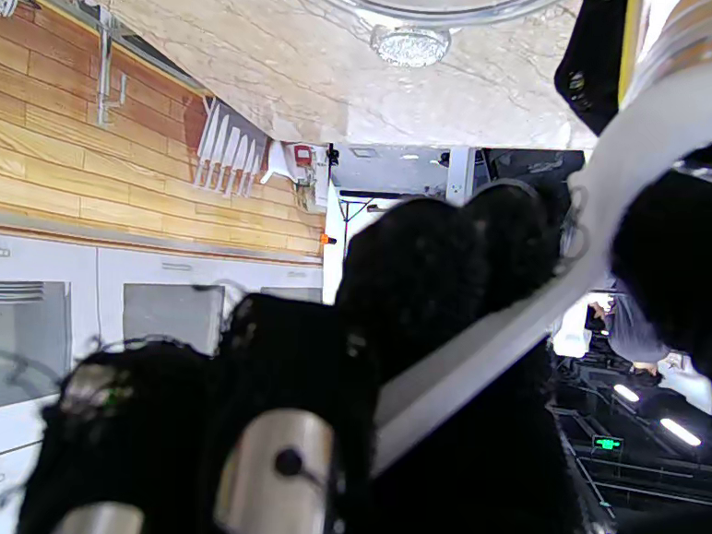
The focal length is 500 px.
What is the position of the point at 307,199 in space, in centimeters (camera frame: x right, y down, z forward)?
(-11.5, -15.7, 118.0)

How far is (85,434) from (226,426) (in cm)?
1.7

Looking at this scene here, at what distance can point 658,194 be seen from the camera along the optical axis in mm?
82

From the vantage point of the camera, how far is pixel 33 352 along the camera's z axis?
51.4 centimetres

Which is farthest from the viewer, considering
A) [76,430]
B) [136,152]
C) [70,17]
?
[136,152]

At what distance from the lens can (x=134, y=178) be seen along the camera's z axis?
0.662 meters

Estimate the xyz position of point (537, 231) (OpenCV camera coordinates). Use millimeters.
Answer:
(29, -6, 83)

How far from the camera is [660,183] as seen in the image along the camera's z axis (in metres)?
0.084

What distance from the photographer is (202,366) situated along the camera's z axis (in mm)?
69

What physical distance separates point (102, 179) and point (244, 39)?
0.273 m

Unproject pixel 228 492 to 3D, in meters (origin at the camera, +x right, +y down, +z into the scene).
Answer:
(-0.014, 0.025, 0.055)

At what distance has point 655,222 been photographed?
80 mm

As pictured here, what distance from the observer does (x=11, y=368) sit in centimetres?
48.8

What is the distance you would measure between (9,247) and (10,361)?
11.4 cm

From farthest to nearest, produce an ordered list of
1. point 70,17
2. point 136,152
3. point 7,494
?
point 136,152, point 70,17, point 7,494

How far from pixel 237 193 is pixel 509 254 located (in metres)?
0.872

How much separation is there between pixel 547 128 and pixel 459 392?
29.29 inches

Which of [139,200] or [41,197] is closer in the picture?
[41,197]

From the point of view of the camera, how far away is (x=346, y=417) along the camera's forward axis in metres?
0.060

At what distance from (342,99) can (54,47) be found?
1.086 ft

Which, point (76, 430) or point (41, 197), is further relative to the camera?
point (41, 197)

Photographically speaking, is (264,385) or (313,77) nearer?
(264,385)

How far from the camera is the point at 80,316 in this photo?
0.574 meters
